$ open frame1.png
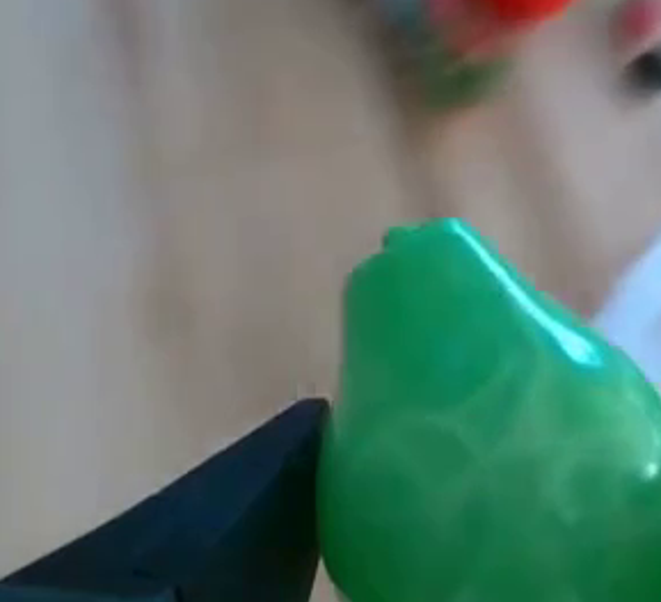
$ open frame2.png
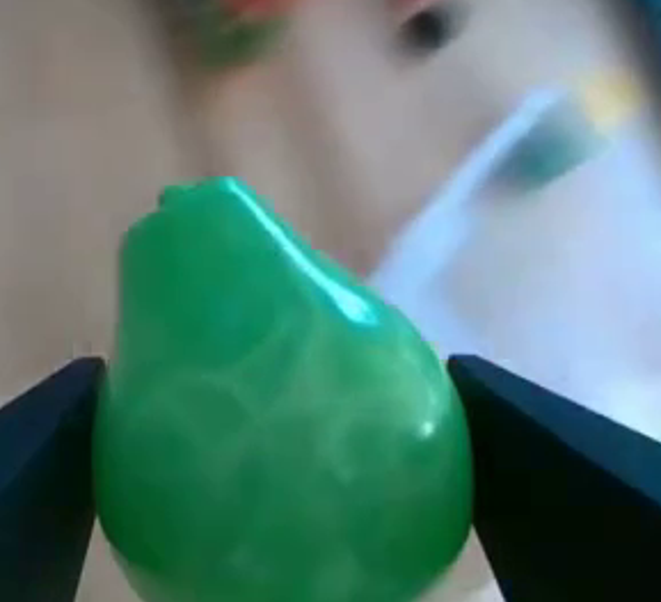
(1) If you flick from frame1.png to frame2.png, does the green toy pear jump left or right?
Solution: left
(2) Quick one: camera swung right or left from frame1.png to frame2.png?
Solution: right
